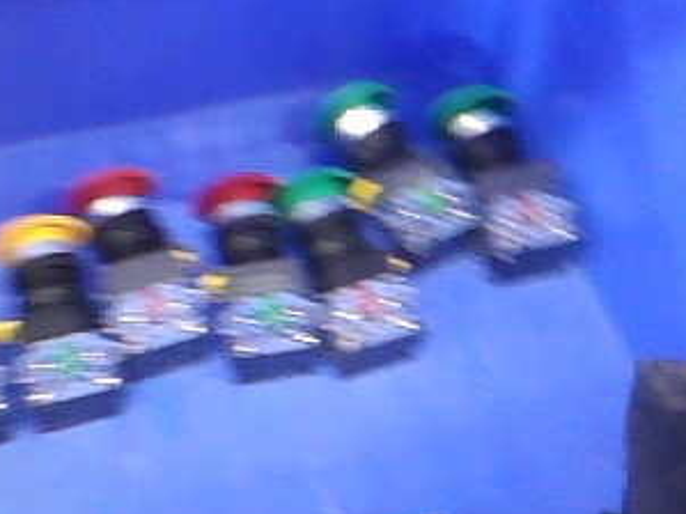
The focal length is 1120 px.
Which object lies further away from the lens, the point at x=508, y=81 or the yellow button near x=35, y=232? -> The point at x=508, y=81 lies farther out.
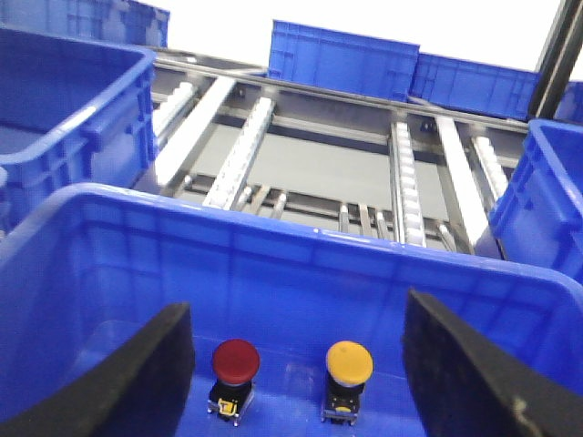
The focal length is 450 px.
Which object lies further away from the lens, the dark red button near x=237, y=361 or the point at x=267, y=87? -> The point at x=267, y=87 lies farther out.
